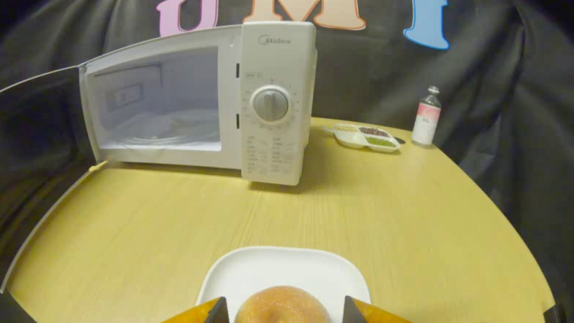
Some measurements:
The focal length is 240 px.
Looking through the camera, point <428, 160> is about 52 centimeters away.
Of point <435, 256> and point <103, 264>, the more remote from the camera is point <435, 256>.
In camera coordinates, point <153, 192> has a depth of 32 centimeters.
The depth at point <196, 256> is 21 centimeters.
